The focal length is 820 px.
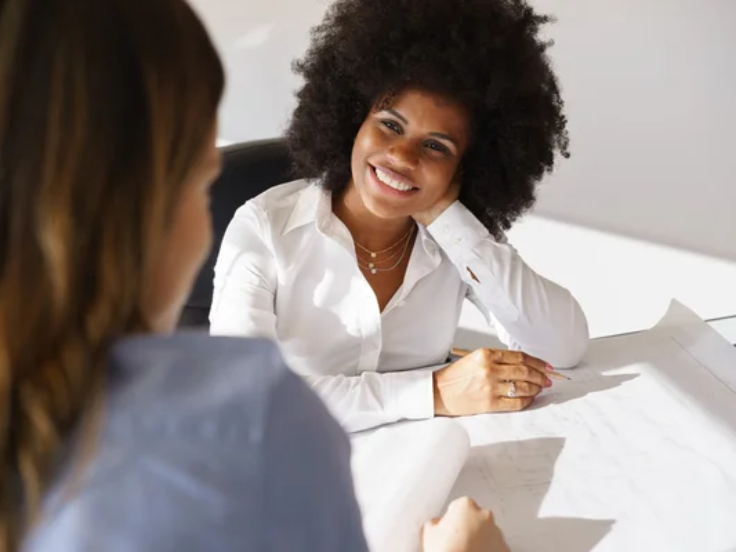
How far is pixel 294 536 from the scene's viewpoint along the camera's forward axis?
0.47 meters

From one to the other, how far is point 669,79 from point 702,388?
1.08m

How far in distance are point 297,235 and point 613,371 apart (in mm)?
525

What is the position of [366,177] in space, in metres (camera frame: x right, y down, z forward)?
(0.00, -0.16, 1.29)

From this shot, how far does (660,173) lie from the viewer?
6.71ft

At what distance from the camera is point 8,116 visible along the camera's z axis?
1.30 ft

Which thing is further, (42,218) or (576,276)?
(576,276)

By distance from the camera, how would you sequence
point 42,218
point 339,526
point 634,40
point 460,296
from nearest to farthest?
1. point 42,218
2. point 339,526
3. point 460,296
4. point 634,40

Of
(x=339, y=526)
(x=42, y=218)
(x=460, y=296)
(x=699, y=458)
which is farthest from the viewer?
(x=460, y=296)

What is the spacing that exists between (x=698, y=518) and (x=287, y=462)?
0.58m

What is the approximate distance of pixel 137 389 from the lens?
446 mm

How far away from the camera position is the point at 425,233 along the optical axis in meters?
1.39

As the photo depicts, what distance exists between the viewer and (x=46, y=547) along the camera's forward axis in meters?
0.42

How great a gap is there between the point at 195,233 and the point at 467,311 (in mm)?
1810

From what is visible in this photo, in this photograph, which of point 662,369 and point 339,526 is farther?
point 662,369

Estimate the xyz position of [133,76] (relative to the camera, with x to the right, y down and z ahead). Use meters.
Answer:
(-0.12, -0.10, 0.42)

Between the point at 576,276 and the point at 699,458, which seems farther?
the point at 576,276

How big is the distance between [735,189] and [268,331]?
139 centimetres

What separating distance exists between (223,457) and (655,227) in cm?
187

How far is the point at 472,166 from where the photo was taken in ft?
4.68

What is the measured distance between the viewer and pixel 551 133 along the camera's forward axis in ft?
4.64

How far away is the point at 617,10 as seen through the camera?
6.25 feet

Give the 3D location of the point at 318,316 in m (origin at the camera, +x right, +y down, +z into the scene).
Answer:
(-0.08, 0.07, 1.31)
